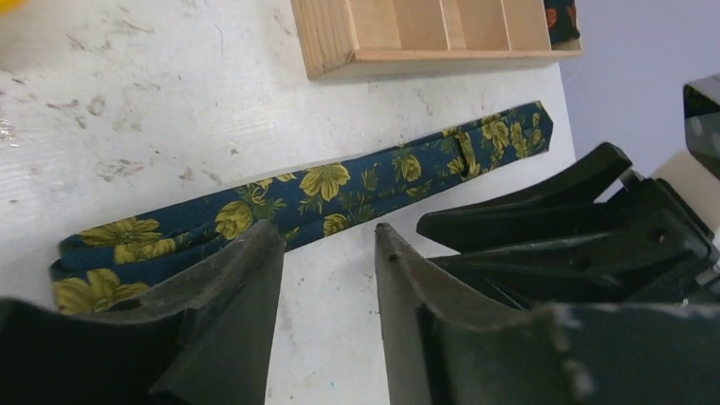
(1) tool tip to the wooden box seen at (404, 10), distance please
Solution: 26.8 cm
